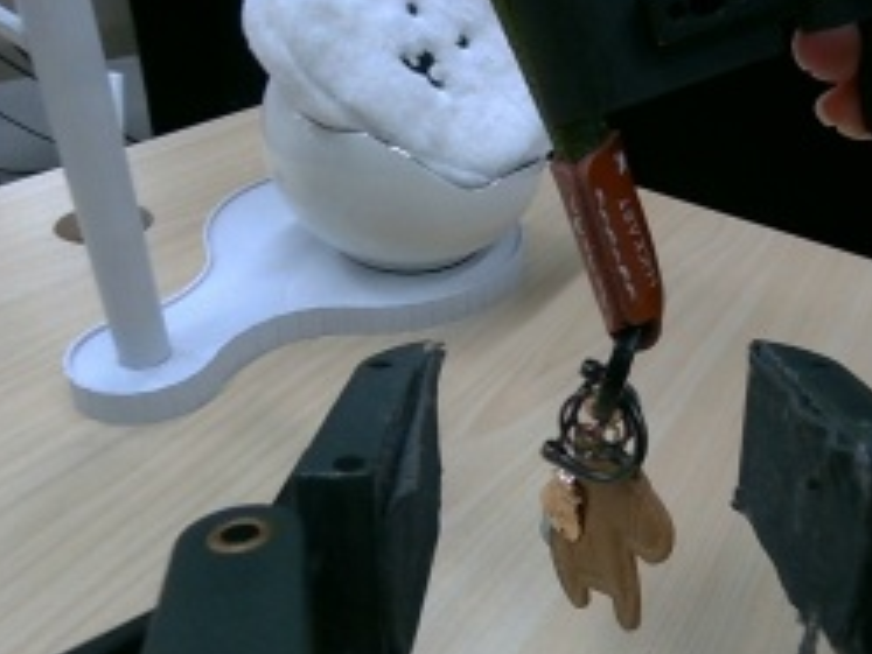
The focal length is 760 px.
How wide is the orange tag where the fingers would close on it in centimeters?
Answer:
approximately 1.3 cm
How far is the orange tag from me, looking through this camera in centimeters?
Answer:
approximately 13.5 cm
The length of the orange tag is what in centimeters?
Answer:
approximately 3.7 cm
